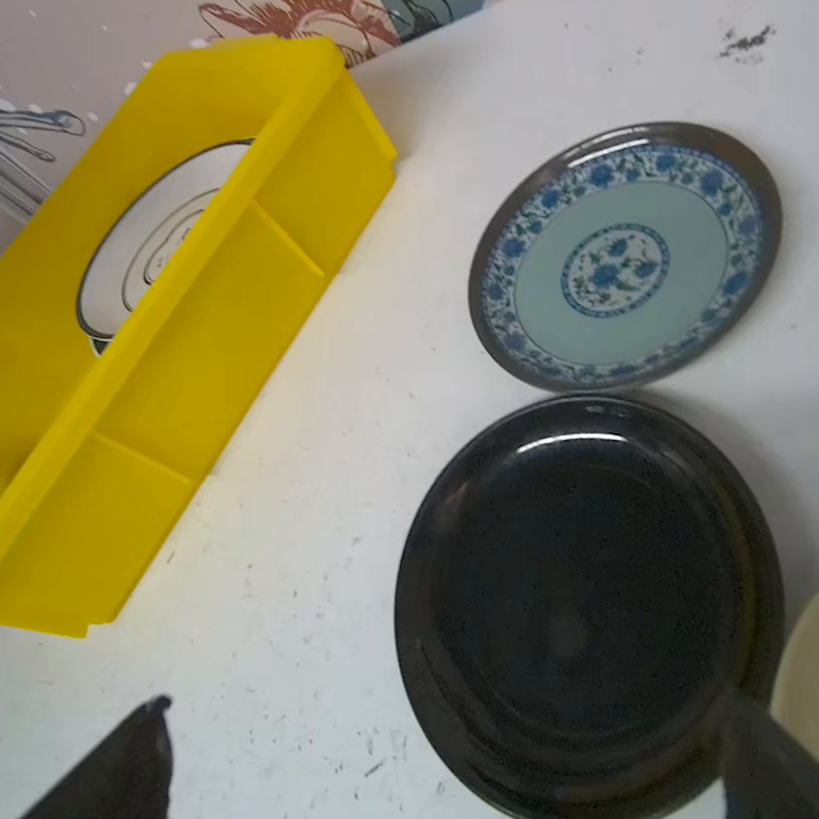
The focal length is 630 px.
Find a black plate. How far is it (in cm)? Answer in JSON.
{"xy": [589, 591], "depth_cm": 25.0}
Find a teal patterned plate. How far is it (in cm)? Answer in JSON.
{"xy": [626, 251], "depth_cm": 31.8}
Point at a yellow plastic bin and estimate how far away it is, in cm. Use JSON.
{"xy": [38, 452], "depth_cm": 31.6}
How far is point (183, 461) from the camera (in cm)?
37.9
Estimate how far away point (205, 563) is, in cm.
36.5
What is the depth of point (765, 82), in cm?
33.1
